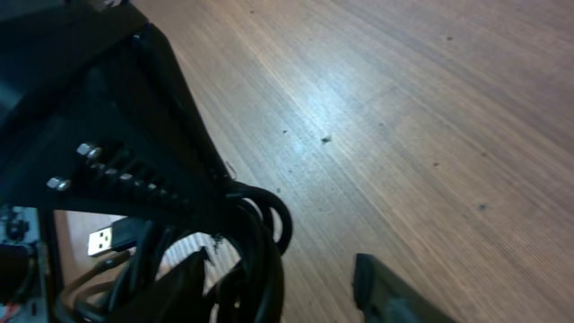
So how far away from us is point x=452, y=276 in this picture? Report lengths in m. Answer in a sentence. From the viewpoint of this photo, point x=452, y=276 is 0.230 meters away.
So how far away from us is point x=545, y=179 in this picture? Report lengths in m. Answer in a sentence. From the viewpoint of this photo, point x=545, y=179 is 0.236 meters away.
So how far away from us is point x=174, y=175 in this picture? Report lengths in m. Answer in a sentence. From the viewpoint of this photo, point x=174, y=175 is 0.102 meters away.
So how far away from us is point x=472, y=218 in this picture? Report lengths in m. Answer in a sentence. From the viewpoint of this photo, point x=472, y=218 is 0.241 meters away.
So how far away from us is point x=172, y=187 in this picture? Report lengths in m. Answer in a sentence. From the viewpoint of this photo, point x=172, y=187 is 0.113 meters away.
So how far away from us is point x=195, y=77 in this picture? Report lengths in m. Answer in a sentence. From the viewpoint of this photo, point x=195, y=77 is 0.421 meters away.
